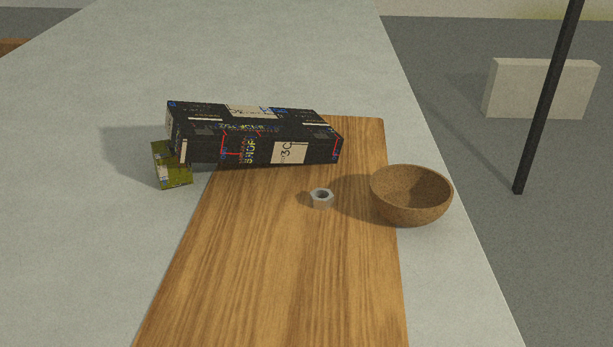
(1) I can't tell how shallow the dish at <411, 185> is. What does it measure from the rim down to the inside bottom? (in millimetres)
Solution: 30
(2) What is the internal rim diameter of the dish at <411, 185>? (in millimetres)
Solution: 87
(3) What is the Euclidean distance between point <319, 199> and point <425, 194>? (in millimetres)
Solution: 130
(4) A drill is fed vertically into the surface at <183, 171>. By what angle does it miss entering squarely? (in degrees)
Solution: 90
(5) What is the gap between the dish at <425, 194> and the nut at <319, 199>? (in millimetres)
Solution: 42
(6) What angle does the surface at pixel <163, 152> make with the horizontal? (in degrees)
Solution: 0
